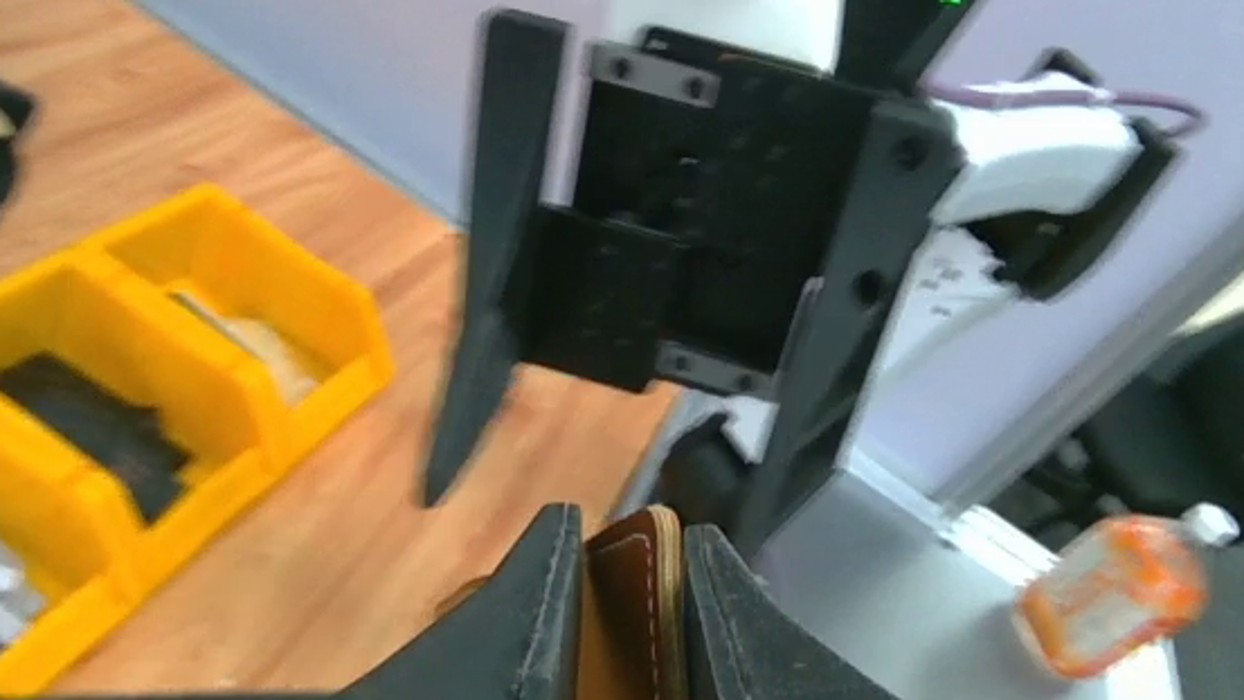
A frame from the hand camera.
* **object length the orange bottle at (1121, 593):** 21 cm
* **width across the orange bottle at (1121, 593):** 11 cm
